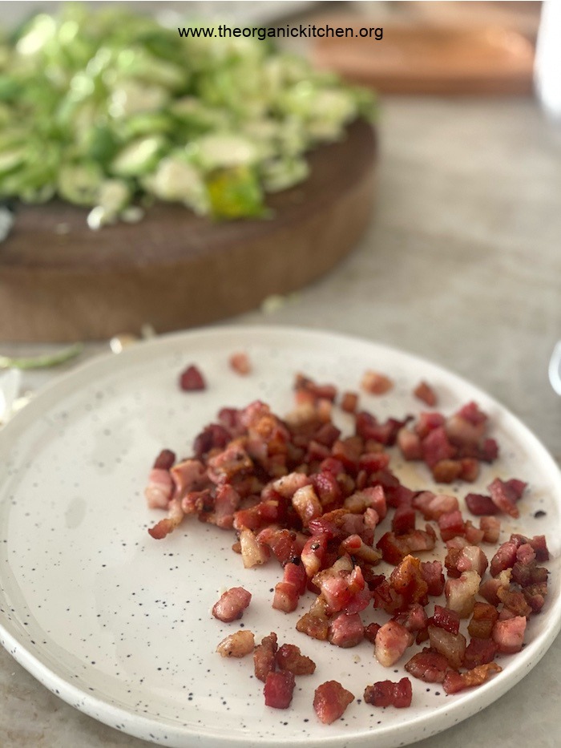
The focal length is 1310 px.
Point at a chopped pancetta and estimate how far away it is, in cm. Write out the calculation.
Position in the image: (469, 677)
Edges: (442, 686), (501, 667)
Size in the image = sqrt((501 - 442)^2 + (686 - 667)^2) = 62 px
True size ≈ 2.1 cm
Distance = focal length * true size / size in the image = 1310 * 2.1 / 62 = 44.4 cm
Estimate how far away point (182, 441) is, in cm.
56.2
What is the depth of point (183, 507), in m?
0.508
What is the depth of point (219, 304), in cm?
66.2
